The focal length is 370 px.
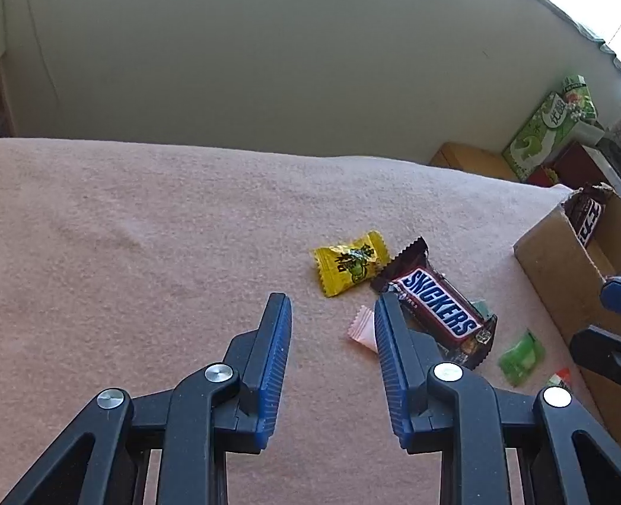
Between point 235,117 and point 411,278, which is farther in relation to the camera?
point 235,117

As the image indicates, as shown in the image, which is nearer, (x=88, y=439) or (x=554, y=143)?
(x=88, y=439)

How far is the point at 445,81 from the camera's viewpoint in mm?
656

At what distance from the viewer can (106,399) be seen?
0.070 m

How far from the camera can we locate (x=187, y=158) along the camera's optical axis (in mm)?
223

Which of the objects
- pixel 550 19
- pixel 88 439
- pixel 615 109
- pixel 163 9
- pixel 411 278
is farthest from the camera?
pixel 615 109

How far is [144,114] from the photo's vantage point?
583 mm

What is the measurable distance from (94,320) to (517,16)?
0.807 m

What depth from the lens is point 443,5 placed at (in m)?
0.502

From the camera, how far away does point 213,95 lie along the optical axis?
58.7 centimetres

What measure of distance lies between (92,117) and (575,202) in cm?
73.2

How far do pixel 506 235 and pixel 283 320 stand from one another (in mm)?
247

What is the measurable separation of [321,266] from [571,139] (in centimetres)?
86.2

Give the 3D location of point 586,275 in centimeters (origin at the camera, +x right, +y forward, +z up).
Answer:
(19.1, 20.1, -2.2)

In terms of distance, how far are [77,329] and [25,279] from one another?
1.66 inches

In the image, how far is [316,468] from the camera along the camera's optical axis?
0.149 m

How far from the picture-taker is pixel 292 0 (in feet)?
1.521

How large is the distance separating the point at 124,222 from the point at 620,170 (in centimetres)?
119.5

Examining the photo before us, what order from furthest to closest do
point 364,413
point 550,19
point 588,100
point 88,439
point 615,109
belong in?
point 615,109 → point 588,100 → point 550,19 → point 364,413 → point 88,439

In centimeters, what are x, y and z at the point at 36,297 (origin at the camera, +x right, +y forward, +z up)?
(-13.8, 14.5, -2.7)

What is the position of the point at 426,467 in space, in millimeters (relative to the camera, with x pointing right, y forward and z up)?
(58, 161, -115)

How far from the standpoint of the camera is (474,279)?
0.786 ft
